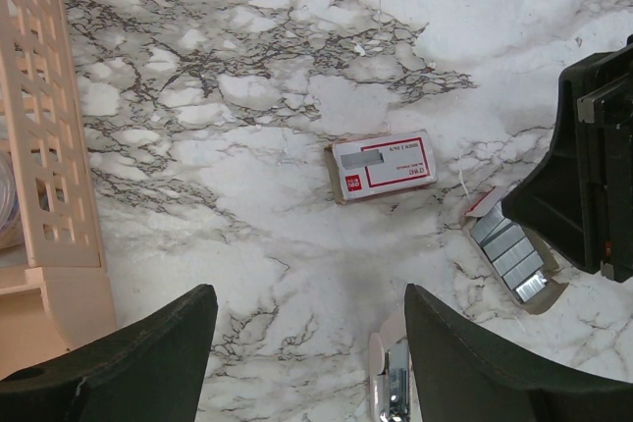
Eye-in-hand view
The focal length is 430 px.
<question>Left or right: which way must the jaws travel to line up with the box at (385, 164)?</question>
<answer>right</answer>
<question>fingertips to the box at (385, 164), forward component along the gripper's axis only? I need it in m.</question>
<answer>0.135 m</answer>
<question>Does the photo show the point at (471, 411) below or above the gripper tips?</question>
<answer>below</answer>
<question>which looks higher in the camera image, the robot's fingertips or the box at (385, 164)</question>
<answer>the box at (385, 164)</answer>
